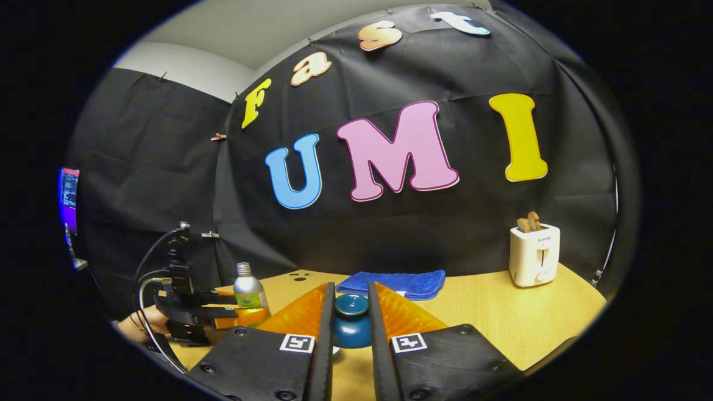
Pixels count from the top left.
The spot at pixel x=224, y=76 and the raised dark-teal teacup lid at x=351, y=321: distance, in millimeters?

2667

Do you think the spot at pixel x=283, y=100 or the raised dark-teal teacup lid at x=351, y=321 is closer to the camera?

raised dark-teal teacup lid at x=351, y=321

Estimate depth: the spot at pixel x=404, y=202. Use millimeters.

608

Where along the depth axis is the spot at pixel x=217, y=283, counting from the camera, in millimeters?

850

